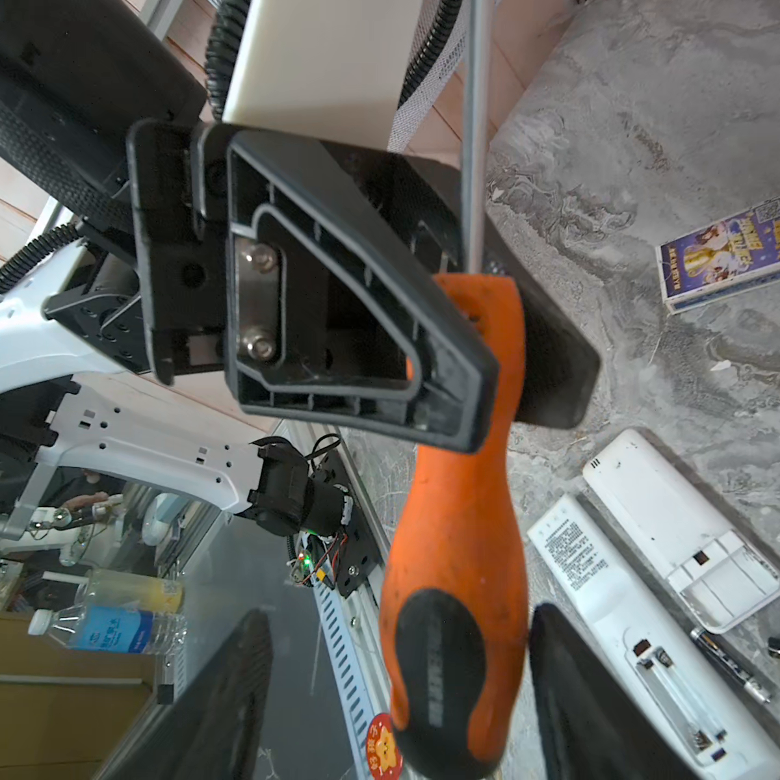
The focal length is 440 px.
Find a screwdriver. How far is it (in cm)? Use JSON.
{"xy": [455, 575], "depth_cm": 8.0}
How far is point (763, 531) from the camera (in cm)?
27.4
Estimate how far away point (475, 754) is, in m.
0.082
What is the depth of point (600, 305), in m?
0.422
